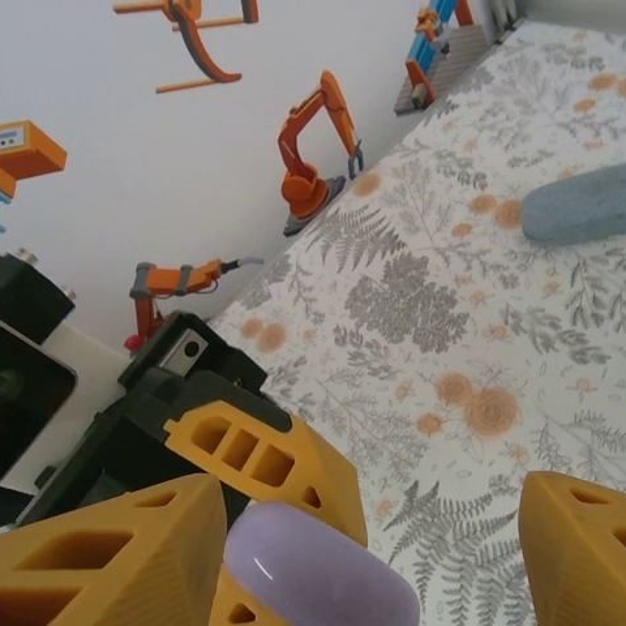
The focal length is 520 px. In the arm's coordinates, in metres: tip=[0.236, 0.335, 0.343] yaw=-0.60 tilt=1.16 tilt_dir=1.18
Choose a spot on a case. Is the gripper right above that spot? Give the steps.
Case: pixel (322, 581)
Where the gripper would land: below the picture
Offset right in the picture ≈ -0.022 m
Offset up in the picture ≈ -0.009 m (measured parallel to the ground, though from here the point appears above the landing spot)
Picture right, in the arm's axes = (cos(yaw), sin(yaw)) = (cos(-0.60), sin(-0.60)) = (0.825, -0.565)
Picture up, in the arm's axes = (-sin(yaw), cos(yaw)) = (0.565, 0.825)
Move = offset right * picture right + offset up * picture up = -0.022 * (0.825, -0.565) + (-0.009) * (0.565, 0.825) = (-0.023, 0.005) m
Goal = tip + move = (0.236, 0.335) + (-0.023, 0.005) = (0.213, 0.340) m
Length of the move = sqrt((-0.023)^2 + 0.005^2) = 0.024 m
Lined up (within 0.02 m)? 0.024 >= 0.02, so no
